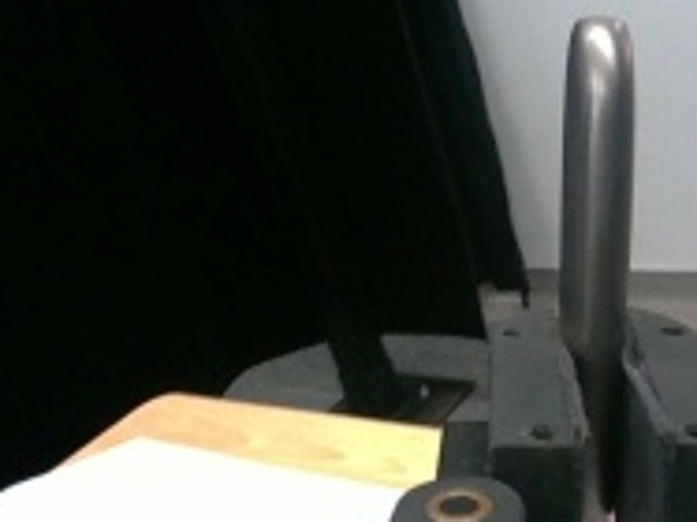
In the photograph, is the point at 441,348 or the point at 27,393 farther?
the point at 441,348

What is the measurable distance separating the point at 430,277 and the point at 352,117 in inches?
12.67

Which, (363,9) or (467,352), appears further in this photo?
(467,352)

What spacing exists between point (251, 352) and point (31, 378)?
0.43 metres

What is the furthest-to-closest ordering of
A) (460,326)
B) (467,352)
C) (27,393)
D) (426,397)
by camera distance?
(467,352) > (426,397) > (460,326) > (27,393)

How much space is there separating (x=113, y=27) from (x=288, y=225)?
43.1 centimetres

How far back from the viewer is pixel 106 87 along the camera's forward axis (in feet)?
4.71

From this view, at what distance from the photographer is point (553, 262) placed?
1.98 meters

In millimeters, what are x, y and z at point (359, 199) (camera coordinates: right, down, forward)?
(28, -112, 1541)

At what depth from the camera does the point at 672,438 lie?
72 millimetres

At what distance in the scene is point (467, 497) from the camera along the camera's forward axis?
2.74 inches

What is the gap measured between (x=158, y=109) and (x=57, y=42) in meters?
0.18

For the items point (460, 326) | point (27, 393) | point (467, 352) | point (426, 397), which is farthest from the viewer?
point (467, 352)

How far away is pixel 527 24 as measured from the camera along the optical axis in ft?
5.72

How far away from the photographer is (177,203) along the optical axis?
1.53 metres

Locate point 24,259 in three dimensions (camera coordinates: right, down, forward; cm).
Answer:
(-47.7, 0.2, 135.2)

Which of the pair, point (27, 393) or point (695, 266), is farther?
point (695, 266)

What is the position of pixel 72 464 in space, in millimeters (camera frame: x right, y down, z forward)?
(-188, 144, 606)

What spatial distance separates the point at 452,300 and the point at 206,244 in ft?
1.52

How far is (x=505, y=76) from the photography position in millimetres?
1831

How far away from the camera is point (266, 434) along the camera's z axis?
1.912ft

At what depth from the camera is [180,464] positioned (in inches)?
21.66

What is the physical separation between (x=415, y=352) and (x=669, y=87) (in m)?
0.82
